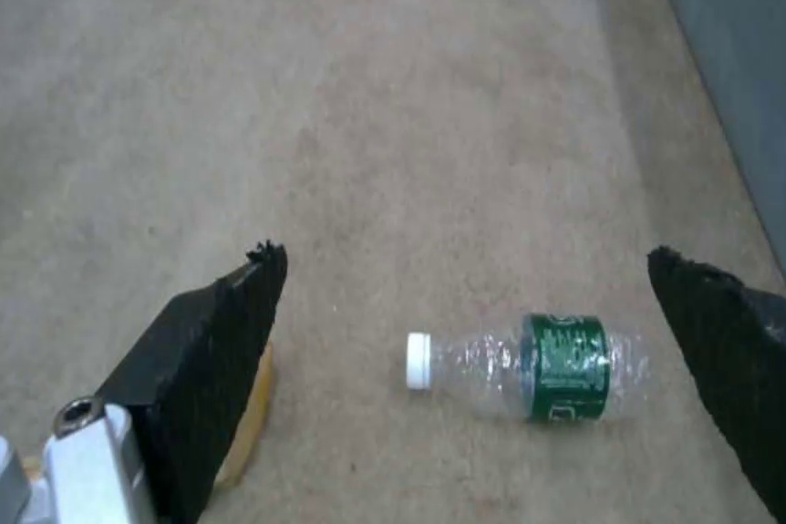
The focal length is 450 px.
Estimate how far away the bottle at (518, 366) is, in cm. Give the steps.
Real size ≈ 16.8 cm
Edge pixels: (407, 362), (646, 372)
Size in pixels = √((646 - 407)² + (372 - 362)²) = 239 px
Distance = focal length · real size / size in pixels = 450 · 16.8 / 239 = 31.6 cm
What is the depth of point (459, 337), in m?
0.338
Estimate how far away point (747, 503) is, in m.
0.319
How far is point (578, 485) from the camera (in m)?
0.319
